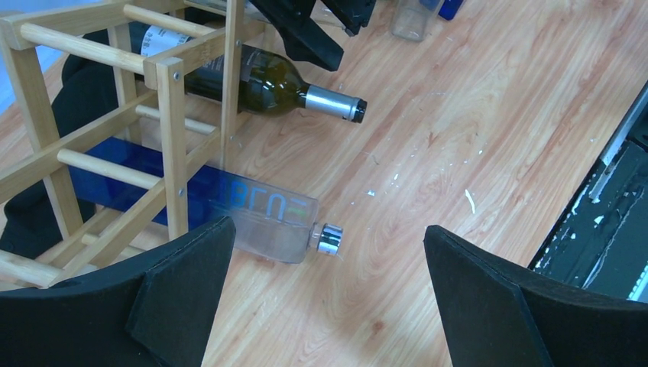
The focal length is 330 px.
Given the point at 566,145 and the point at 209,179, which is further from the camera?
the point at 566,145

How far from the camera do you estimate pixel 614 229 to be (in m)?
0.45

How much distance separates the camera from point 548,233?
44.4 centimetres

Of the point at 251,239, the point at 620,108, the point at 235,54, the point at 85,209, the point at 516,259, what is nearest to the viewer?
the point at 235,54

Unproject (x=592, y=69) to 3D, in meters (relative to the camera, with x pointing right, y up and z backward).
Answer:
(0.392, 0.175, -0.486)

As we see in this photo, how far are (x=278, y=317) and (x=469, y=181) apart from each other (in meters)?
0.31

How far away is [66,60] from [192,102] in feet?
0.57

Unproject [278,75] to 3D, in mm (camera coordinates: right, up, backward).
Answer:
(-57, 123, -365)

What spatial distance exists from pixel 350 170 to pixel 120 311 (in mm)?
393

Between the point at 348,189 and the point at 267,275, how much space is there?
0.16 meters

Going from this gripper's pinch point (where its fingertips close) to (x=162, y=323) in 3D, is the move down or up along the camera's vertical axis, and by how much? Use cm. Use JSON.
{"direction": "down", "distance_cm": 1.9}

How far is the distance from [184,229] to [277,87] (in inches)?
7.04

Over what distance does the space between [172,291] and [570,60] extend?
60.5 centimetres

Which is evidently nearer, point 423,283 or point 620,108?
point 423,283

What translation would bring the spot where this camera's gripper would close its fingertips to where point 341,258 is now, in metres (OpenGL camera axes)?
(0.016, -0.075, -0.286)

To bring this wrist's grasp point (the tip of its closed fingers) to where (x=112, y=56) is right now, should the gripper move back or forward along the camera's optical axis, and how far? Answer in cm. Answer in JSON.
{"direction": "forward", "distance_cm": 7.5}

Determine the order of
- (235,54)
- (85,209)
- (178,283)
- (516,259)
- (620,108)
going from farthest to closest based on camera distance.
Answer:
(620,108) → (516,259) → (85,209) → (235,54) → (178,283)

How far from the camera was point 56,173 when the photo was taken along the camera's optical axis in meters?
0.30

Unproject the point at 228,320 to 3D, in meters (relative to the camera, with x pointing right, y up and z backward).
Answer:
(-0.130, -0.171, -0.420)

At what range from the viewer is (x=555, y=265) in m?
0.44

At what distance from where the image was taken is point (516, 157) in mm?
461

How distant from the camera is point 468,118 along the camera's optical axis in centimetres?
46.9

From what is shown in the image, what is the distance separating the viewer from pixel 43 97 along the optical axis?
26.5 centimetres

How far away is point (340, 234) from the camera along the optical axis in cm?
35.6

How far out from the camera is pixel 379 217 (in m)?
0.45

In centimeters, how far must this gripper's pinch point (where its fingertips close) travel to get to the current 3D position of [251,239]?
22.0
